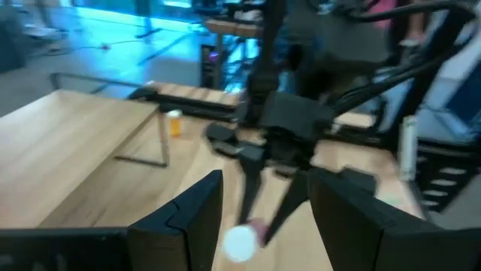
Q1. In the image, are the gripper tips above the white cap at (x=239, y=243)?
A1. Yes.

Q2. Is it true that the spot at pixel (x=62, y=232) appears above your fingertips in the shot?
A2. No.

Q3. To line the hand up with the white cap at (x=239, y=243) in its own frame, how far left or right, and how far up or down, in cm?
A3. Left 1.3 cm / down 8.5 cm.

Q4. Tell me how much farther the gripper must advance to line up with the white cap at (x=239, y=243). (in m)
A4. 0.052 m.

